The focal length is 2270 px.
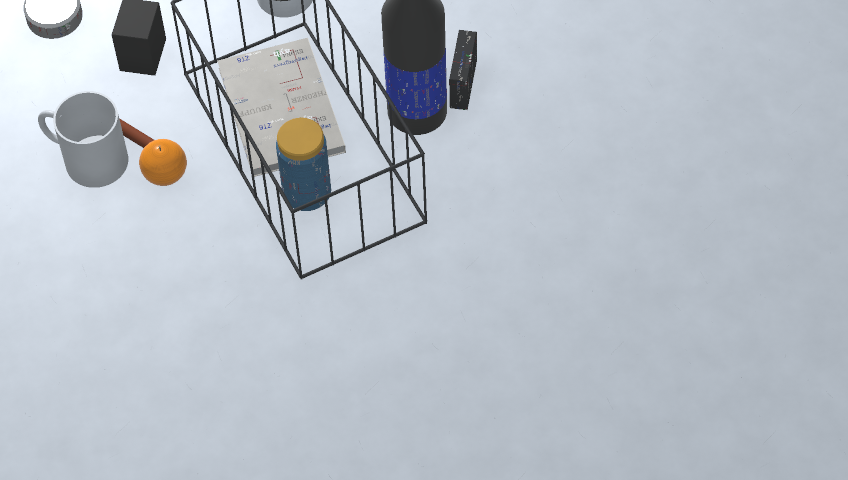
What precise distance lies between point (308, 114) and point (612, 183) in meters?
0.45

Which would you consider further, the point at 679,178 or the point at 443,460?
the point at 679,178

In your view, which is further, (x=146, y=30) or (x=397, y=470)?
(x=146, y=30)

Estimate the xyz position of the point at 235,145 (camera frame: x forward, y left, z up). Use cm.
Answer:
(330.1, 27.4, 13.8)

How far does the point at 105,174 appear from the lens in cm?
324.7

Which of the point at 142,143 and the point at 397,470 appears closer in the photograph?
the point at 397,470

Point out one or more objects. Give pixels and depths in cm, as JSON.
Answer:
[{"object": "book", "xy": [278, 97], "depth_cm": 332.1}, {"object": "box", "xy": [463, 69], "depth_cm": 327.4}]

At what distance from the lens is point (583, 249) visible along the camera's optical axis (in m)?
3.19

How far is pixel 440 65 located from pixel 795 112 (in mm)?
535

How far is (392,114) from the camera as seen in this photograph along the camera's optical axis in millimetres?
3290

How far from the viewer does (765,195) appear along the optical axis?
3235mm

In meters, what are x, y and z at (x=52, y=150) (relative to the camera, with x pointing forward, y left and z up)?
(3.304, 0.541, 0.130)

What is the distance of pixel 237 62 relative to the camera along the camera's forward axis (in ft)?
11.01

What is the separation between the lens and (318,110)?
3.31 m

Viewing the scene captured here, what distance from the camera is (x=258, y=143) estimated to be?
3279 mm

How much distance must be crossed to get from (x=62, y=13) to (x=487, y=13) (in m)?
0.64

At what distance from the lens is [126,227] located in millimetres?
3231

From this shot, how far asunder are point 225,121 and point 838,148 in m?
0.89
